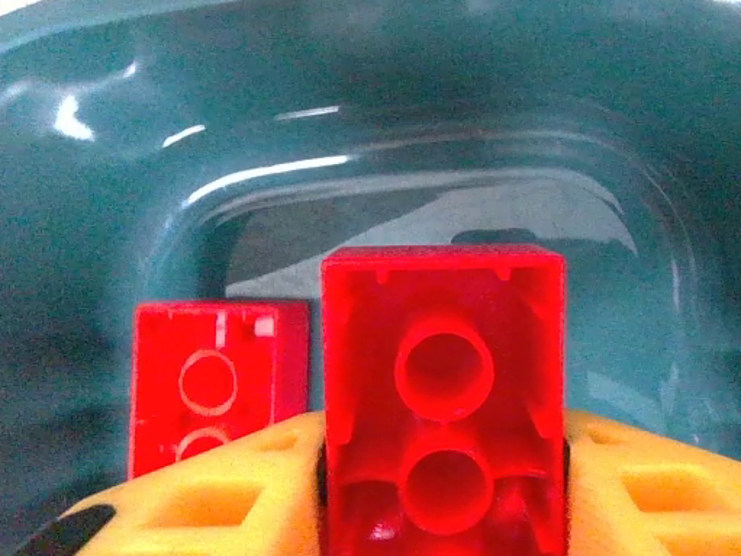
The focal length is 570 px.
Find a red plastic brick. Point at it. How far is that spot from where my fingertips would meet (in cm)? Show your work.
Where the fingertips would meet: at (442, 437), depth ≈ 9.3 cm
Red plastic brick: at (445, 334), depth ≈ 7.5 cm
Forward = object depth - fingertip depth = 7.5 - 9.3 = -1.8 cm
Right of the fingertips ≈ 0.0 cm
Down from the fingertips ≈ -2.1 cm
Distance = √(forward² + right² + down²) = √((-1.8)² + 0.0² + (-2.1)²) = 2.8 cm
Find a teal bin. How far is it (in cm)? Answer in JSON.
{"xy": [512, 105], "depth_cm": 12.5}
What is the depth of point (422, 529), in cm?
6.9
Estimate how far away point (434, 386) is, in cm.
7.3
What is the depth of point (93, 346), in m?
0.12
